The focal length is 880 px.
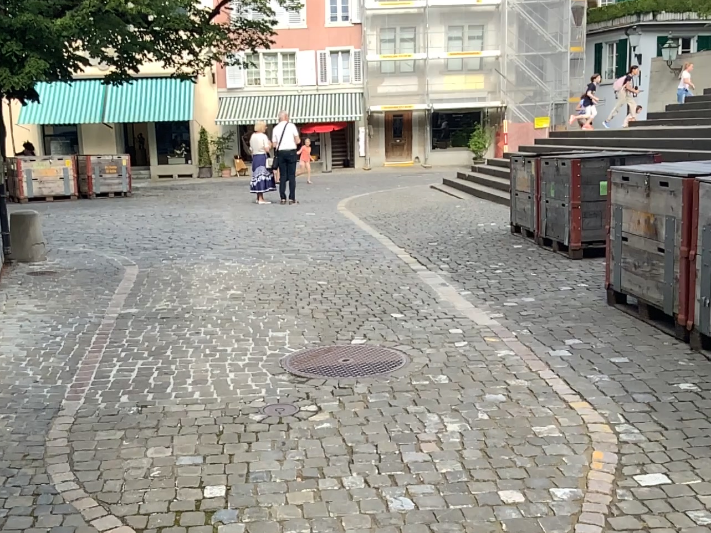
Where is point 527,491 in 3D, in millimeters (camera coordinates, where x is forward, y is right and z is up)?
(3247, 629, -826)

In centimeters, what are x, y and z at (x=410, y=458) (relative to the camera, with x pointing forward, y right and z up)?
(356, 22, -78)

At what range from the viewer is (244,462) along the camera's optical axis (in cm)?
355

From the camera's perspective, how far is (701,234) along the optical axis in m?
4.81

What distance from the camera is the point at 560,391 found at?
436 centimetres

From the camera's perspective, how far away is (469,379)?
4591 mm

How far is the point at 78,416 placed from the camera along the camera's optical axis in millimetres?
4076

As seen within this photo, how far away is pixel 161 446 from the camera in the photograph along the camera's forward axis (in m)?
3.73

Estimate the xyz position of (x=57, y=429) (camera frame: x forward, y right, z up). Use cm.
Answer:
(391, -135, -74)

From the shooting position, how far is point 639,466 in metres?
3.43

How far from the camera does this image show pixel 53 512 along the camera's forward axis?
309 cm

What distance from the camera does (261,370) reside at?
4.80 m
